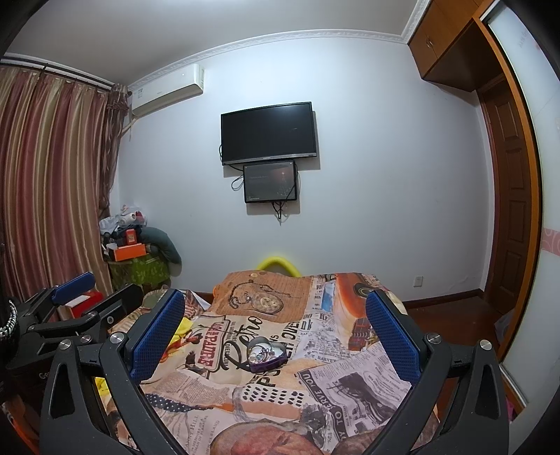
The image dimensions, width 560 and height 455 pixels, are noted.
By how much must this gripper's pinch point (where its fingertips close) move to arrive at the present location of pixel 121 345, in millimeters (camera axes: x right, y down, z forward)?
(-66, 12, -63)

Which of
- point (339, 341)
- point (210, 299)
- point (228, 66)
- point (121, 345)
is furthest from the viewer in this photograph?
point (228, 66)

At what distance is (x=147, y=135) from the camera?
1.779 meters

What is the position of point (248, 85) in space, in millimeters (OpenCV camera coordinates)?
(-204, -1243, 1527)

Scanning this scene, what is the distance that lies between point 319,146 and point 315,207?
18.24 inches

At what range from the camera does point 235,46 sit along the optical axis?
146.9cm

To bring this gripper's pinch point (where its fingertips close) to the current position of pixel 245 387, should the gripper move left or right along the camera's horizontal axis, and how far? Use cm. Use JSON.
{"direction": "left", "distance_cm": 5.5}

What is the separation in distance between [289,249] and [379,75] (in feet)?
5.526

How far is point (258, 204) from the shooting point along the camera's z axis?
5.443 feet

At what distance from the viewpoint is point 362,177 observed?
147.8 centimetres

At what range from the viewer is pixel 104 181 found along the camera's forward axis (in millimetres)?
1684

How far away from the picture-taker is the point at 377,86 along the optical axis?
132.6cm

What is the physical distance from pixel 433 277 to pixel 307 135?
1.575 metres

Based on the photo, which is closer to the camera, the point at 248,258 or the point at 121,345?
the point at 121,345

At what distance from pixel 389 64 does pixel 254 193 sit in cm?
167.9

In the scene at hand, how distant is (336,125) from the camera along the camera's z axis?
145.4 cm

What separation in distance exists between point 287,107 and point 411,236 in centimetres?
138.8

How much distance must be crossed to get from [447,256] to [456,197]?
509 mm

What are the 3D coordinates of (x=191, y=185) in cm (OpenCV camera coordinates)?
(-69.8, -39.9, 174.6)

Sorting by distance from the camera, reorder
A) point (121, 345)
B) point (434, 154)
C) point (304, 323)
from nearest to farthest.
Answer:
point (121, 345), point (304, 323), point (434, 154)

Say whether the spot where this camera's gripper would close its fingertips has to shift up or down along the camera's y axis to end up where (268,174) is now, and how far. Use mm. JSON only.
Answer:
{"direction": "up", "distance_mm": 448}

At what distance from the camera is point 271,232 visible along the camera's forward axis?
1.672 metres

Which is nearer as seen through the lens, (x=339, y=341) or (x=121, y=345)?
(x=121, y=345)

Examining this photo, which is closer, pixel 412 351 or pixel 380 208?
pixel 412 351

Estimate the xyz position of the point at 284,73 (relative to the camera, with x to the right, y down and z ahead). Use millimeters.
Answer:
(97, -1320, 1457)

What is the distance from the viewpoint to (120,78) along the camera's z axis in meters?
1.488

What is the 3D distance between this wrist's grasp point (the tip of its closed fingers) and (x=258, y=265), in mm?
1619
